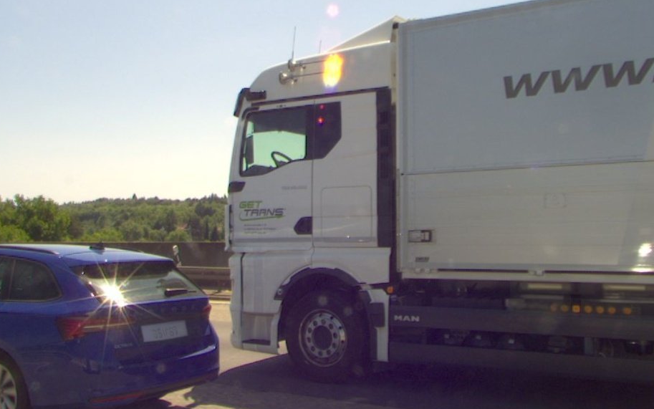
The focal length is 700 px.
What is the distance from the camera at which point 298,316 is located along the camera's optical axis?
27.3ft

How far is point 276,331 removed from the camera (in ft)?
26.5

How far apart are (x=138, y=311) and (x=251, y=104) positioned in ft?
12.7

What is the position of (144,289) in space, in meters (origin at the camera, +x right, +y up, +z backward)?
(-1.39, -0.62, -5.23)

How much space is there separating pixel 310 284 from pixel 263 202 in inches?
41.0

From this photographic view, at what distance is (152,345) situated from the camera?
5055 mm

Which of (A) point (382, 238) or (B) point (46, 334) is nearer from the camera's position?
(B) point (46, 334)

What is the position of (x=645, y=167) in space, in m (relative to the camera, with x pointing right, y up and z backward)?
(2.76, 0.31, -6.25)

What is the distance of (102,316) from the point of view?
4.95 meters

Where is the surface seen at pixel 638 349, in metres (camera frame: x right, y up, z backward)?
(3.30, -1.49, -7.57)

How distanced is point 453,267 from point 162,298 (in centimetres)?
290

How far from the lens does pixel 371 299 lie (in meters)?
7.74

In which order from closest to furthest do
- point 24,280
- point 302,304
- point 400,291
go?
point 24,280 < point 400,291 < point 302,304

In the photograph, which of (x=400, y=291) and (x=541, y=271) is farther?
(x=400, y=291)

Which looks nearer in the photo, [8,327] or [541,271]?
[8,327]

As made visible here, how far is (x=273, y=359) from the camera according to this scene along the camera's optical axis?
8813 mm

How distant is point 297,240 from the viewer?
774cm

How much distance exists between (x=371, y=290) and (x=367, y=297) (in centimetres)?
15

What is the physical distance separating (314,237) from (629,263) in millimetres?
3103

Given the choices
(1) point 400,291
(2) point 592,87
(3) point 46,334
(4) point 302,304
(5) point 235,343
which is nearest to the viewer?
(3) point 46,334

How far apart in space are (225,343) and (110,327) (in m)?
1.19

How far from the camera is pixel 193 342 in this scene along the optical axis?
214 inches

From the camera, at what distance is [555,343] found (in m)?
7.45
